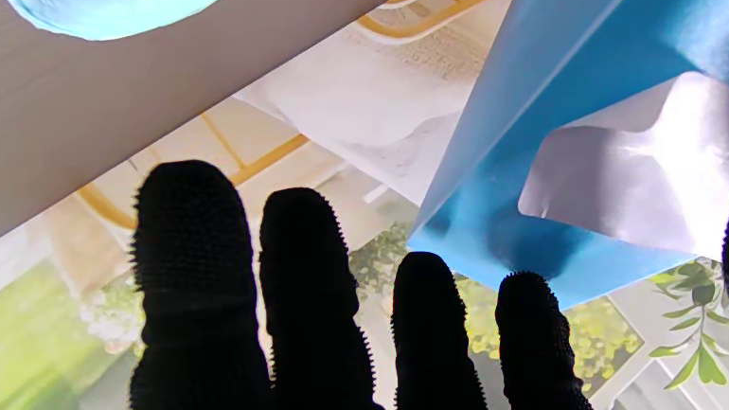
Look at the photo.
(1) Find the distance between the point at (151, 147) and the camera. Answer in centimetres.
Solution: 48.7 cm or so.
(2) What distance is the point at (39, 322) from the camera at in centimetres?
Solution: The point at (39, 322) sits about 45.8 cm away.
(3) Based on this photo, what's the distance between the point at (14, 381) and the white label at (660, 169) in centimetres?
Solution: Around 51.1 cm, point to point.
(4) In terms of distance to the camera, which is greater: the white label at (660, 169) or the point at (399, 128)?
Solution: The point at (399, 128), it's more distant.
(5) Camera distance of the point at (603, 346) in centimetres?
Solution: Around 45.2 cm.
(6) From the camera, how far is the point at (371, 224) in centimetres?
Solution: Maybe 47.0 cm.
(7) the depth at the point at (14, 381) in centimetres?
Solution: It's roughly 45.1 cm from the lens.
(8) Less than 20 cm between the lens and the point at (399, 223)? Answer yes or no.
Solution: no
